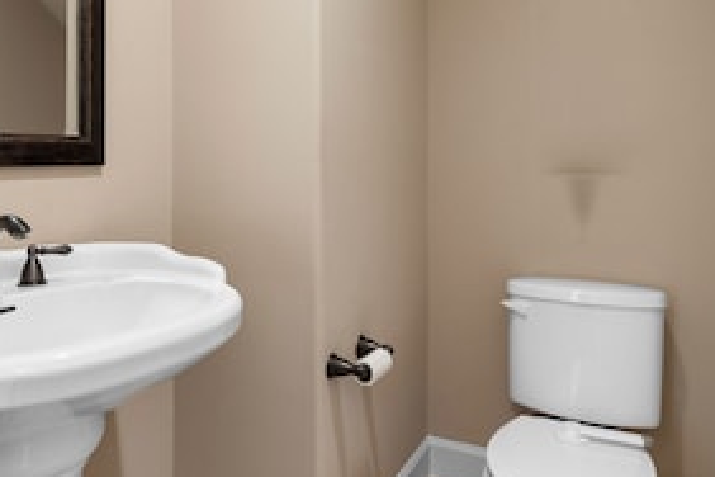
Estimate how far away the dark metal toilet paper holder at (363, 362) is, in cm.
131.1
